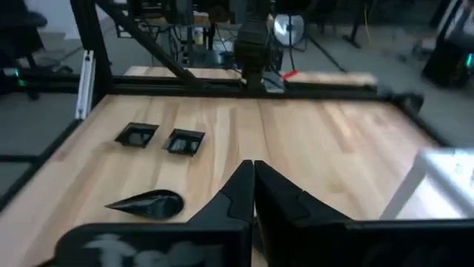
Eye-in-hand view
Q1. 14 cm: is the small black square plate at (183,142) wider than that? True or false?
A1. False.

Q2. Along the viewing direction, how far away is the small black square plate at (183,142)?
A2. 44.0 cm.

